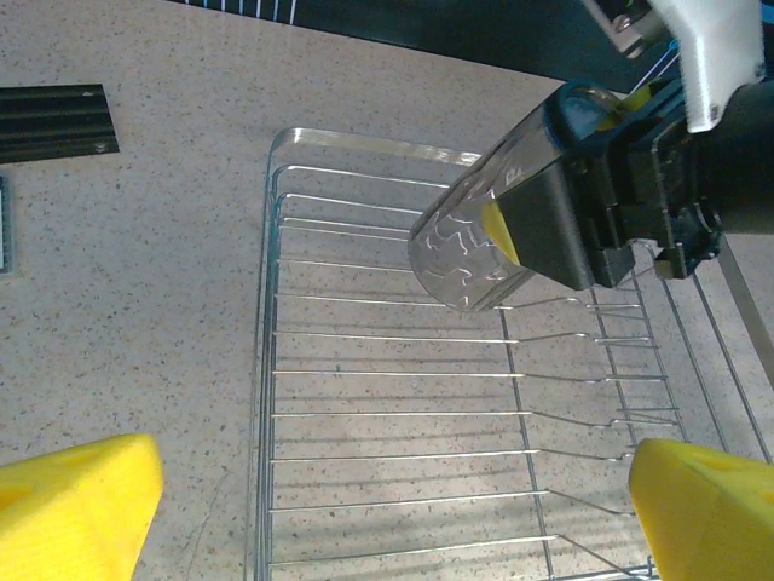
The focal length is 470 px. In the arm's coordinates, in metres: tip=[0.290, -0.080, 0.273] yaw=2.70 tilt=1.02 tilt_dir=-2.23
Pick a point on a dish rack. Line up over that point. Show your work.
Dish rack: pixel (437, 442)
Spot straight below the gripper: (264, 523)
Offset right in the image: about 0.126 m
Offset up in the image: about 0.062 m
Image right, in the arm's axes = (cos(yaw), sin(yaw)) = (cos(2.70), sin(2.70)) = (-0.904, 0.427)
Image up, in the arm's axes = (-sin(yaw), cos(yaw)) = (-0.427, -0.904)
Move = offset right * image right + offset up * image up = 0.126 * (-0.904, 0.427) + 0.062 * (-0.427, -0.904) = (-0.140, -0.002) m
New position = tip + move = (0.290, -0.080) + (-0.140, -0.002) = (0.150, -0.082) m
Distance to move = sqrt((-0.140)^2 + (-0.002)^2) = 0.140 m
Lined up already (within 0.02 m)? 0.140 >= 0.02, so no
